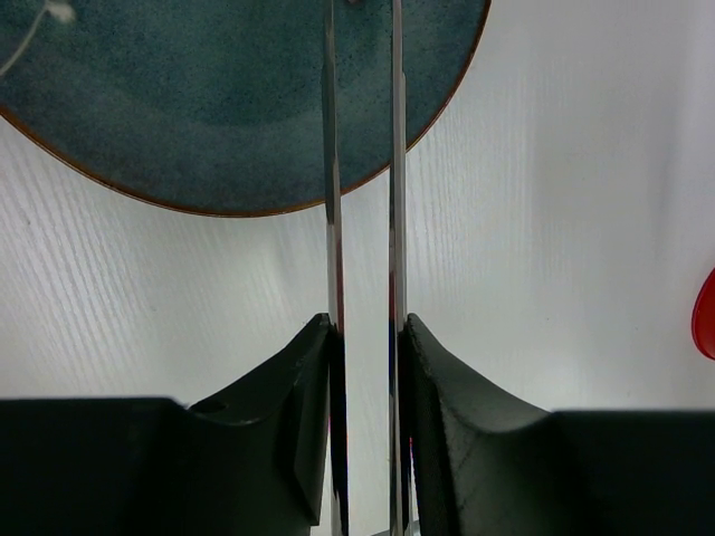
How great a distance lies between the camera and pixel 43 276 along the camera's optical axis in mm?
202

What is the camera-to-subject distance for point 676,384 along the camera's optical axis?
0.34 m

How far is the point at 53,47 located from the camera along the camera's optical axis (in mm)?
161

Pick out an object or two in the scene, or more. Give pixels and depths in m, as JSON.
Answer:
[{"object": "blue-grey round ceramic plate", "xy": [169, 101], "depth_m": 0.179}]

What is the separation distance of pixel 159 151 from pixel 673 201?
0.30m

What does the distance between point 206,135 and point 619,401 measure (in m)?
0.34

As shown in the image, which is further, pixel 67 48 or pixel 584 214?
pixel 584 214

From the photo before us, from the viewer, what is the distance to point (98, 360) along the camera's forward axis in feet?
0.73

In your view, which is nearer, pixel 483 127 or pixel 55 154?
pixel 55 154

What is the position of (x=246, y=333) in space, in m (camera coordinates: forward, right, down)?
(0.237, -0.064, 0.035)

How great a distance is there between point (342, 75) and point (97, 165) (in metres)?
0.11

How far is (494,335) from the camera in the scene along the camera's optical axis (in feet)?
0.92

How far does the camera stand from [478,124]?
0.23 meters

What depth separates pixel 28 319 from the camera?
20.7 cm

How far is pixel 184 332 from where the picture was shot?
0.23 meters

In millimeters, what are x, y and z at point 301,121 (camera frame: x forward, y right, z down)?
(193, -28, -66)

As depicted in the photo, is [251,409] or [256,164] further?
[256,164]

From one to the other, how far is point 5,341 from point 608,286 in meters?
0.35
